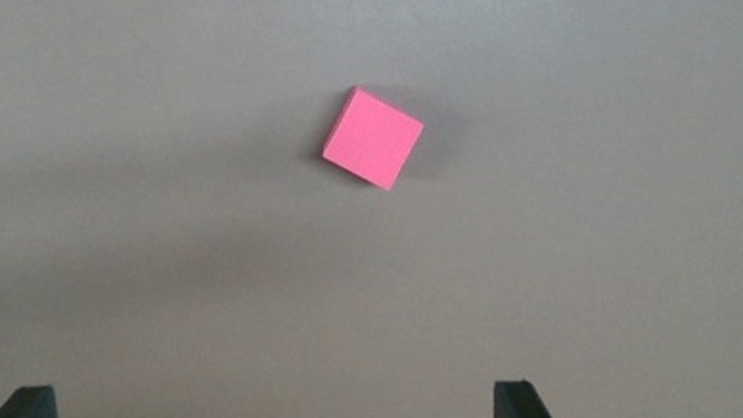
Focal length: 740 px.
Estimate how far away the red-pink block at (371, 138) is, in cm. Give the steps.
Physical span ≈ 6.2 cm
Edges: (337, 120), (406, 157)
Apparent span = √((406 - 337)² + (157 - 120)²) = 78 px
Depth = focal length × physical span / apparent span = 740 × 6.2 / 78 = 58.8 cm
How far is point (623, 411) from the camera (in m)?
0.67
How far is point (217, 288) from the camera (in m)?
0.65
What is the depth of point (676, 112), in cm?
63.8
